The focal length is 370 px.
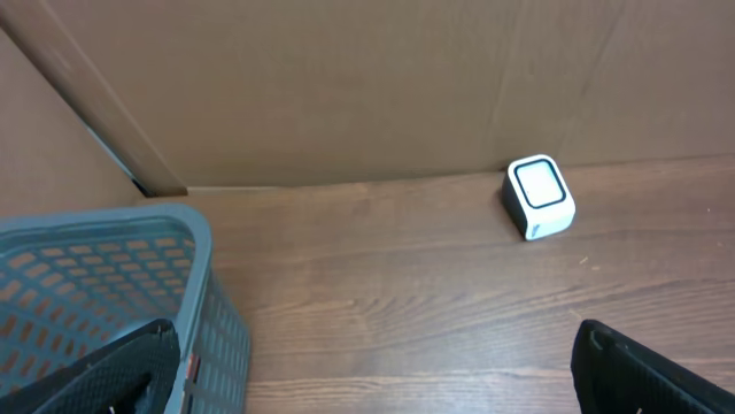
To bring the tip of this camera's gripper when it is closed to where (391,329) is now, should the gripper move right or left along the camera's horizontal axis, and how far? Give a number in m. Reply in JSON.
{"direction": "right", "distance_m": 0.035}

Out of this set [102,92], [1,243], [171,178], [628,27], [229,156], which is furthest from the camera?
[171,178]

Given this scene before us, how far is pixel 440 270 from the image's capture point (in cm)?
64.7

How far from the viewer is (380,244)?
68.8 centimetres

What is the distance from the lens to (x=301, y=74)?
1.964ft

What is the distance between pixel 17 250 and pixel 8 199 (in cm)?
20.0

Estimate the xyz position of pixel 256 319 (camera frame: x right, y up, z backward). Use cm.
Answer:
(-18.9, -18.6, -62.4)

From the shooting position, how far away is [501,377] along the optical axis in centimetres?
53.9

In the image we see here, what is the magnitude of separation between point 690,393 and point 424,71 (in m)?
0.584

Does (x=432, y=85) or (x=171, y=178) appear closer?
(x=432, y=85)

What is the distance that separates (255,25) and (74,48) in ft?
0.964

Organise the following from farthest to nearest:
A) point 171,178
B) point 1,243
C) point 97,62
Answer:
1. point 171,178
2. point 97,62
3. point 1,243

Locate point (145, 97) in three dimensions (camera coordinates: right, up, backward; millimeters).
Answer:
(-389, 192, -642)

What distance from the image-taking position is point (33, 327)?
46.2 centimetres

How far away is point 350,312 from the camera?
61.7 cm

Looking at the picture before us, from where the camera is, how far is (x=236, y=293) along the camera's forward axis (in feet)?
2.146

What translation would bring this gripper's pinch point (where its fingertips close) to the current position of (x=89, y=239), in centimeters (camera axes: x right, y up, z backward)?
(-32.0, -0.3, -32.8)

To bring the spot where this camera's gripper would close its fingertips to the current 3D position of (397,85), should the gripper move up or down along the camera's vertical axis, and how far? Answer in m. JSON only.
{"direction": "up", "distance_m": 0.234}

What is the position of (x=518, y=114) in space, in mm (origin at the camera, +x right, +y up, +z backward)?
(263, 165, -656)

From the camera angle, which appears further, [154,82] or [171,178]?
[171,178]

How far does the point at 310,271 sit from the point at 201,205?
296mm

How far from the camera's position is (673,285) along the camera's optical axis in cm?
59.6

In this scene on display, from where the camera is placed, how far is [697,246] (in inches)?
24.92

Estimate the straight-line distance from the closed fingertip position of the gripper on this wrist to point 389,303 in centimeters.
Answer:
54.1

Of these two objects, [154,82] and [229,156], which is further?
[229,156]

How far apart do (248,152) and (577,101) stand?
61.0 centimetres

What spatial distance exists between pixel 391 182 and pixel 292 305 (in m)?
0.314
